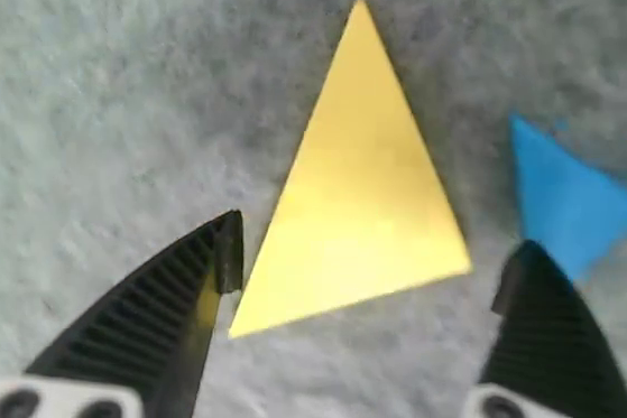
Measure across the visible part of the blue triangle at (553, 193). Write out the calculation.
True size: about 2.0 cm
Endpoints: (522, 228), (582, 162)
Size in pixels = sqrt((582 - 522)^2 + (228 - 162)^2) = 89 px
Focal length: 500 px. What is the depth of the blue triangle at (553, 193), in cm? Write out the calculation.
Depth = focal length * true size / size in pixels = 500 * 2.0 / 89 = 11.2 cm
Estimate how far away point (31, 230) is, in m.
0.17
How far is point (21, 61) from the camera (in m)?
0.15
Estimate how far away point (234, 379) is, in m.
0.16
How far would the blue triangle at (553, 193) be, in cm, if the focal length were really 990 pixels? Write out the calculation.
Depth = focal length * true size / size in pixels = 990 * 2.0 / 89 = 22.2 cm
